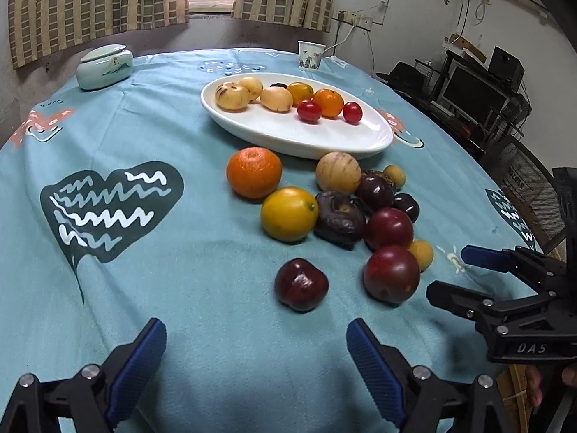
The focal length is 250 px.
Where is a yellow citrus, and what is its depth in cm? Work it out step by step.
Pixel: (288, 213)
Opposite edges: (276, 239), (301, 188)
Apparent size = sqrt((301 - 276)**2 + (239 - 188)**2) = 57 px
Actual size ~ 3.9 cm
Distance from the camera = focal length * actual size / apparent size = 250 * 3.9 / 57 = 17.1 cm
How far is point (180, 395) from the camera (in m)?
0.112
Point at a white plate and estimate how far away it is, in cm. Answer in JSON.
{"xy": [309, 132], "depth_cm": 28.7}
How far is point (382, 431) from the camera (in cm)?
10.2
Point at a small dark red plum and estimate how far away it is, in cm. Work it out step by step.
Pixel: (301, 284)
Opposite edges: (279, 270), (320, 302)
Apparent size = sqrt((320 - 279)**2 + (302 - 270)**2) = 52 px
Actual size ~ 3.2 cm
Distance from the camera = focal length * actual size / apparent size = 250 * 3.2 / 52 = 15.4 cm
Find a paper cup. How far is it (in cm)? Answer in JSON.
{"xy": [310, 54], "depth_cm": 48.9}
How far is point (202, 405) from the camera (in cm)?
10.9
